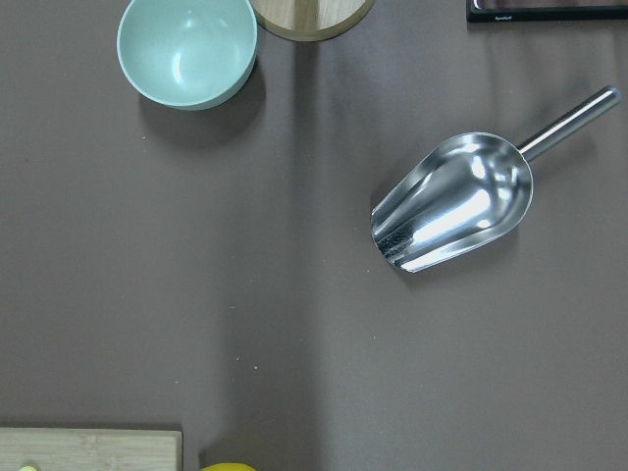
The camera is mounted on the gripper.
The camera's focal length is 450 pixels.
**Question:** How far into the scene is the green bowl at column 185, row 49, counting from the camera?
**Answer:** The green bowl at column 185, row 49 has a depth from the camera of 18.6 inches.

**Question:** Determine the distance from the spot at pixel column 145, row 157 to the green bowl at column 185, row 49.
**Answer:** Straight-line distance, the spot at pixel column 145, row 157 to the green bowl at column 185, row 49: 4.7 inches.

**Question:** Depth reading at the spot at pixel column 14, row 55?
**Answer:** The depth of the spot at pixel column 14, row 55 is 19.7 inches.

